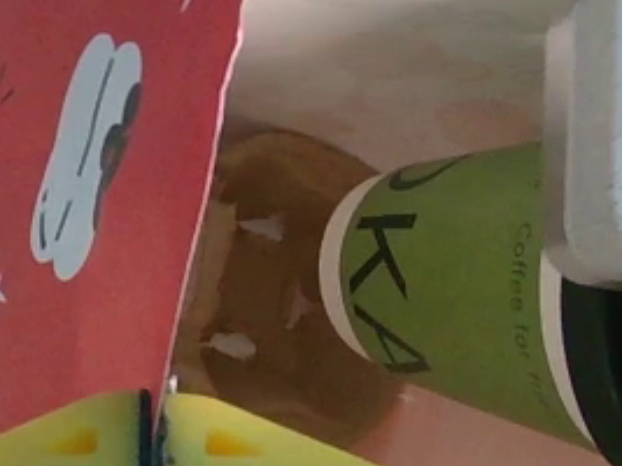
If I'm looking through this camera, how far away is the cup seen at <443, 285>? Roughly is fine. Tell me briefly.
Answer:
In this image, the depth of the cup seen at <443, 285> is roughly 23 cm.
If I'm looking through this camera, how far away is the spot at <99, 243>? Roughly is fine. Tell me briefly.
Answer:
In this image, the depth of the spot at <99, 243> is roughly 11 cm.
If I'm looking through this camera, how far away is the spot at <64, 273>? Roughly is fine. Tell me briefly.
Answer:
In this image, the depth of the spot at <64, 273> is roughly 11 cm.
If I'm looking through this camera, how far away is the spot at <616, 94>? Roughly is fine. Tell me briefly.
Answer:
In this image, the depth of the spot at <616, 94> is roughly 12 cm.
If I'm looking through this camera, how far away is the spot at <436, 196>? Roughly is fine. Tell me briefly.
Answer:
In this image, the depth of the spot at <436, 196> is roughly 24 cm.
